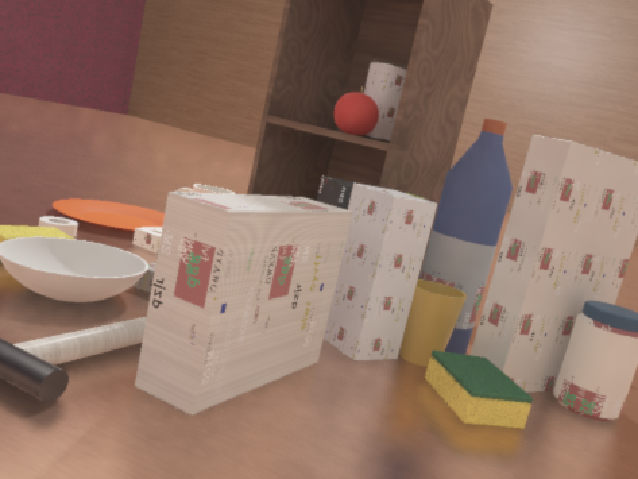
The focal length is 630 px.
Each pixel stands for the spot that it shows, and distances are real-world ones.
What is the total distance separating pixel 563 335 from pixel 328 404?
333 millimetres

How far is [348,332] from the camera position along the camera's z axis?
0.741 meters

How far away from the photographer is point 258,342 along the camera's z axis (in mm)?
577

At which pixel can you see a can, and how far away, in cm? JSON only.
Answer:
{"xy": [385, 96], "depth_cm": 99.5}

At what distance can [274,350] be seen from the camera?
0.607 m

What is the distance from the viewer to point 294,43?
999mm

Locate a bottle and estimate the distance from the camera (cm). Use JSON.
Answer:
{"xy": [470, 226], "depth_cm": 79.2}

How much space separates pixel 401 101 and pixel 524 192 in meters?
0.231

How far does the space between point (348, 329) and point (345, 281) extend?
58 mm

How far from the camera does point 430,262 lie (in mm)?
825

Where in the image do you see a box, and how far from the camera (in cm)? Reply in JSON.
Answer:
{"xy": [238, 294], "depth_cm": 52.8}

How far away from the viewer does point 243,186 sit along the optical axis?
2199mm

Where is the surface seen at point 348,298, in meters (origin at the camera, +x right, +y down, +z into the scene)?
(0.036, 0.071, 0.747)

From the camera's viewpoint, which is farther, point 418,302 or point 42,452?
point 418,302

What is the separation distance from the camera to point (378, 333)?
0.739 m

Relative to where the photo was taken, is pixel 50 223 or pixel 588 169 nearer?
pixel 588 169

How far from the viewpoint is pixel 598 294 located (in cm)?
77.1

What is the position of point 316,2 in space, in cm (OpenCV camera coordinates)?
(-0.3, -37.5, 101.2)

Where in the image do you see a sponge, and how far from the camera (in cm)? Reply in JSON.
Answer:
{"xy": [478, 390], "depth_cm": 61.7}

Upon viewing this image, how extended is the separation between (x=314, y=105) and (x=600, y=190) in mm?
521
